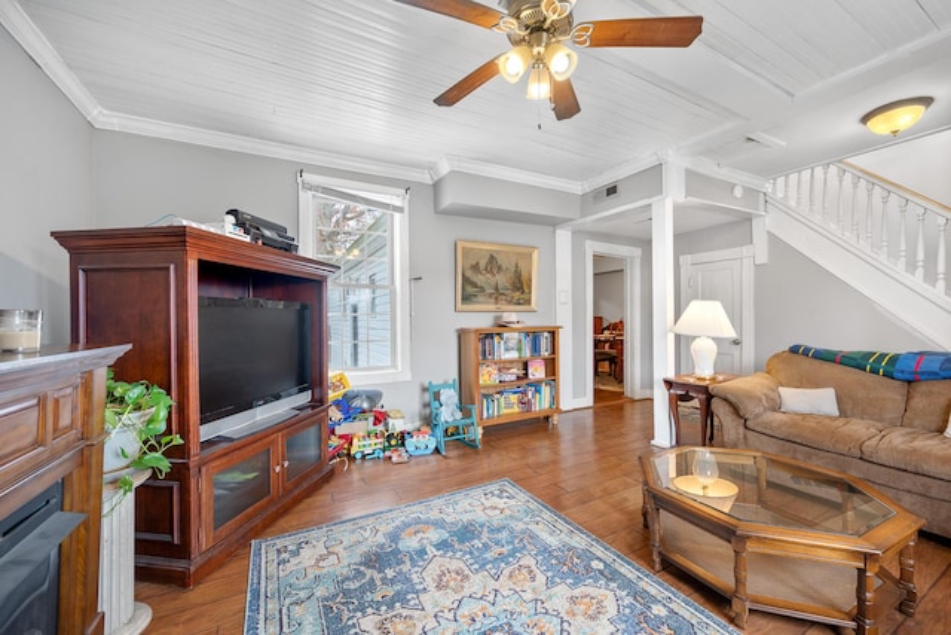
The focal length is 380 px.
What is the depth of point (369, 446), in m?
3.127
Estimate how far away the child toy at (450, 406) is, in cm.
355.1
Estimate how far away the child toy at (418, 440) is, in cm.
323.0
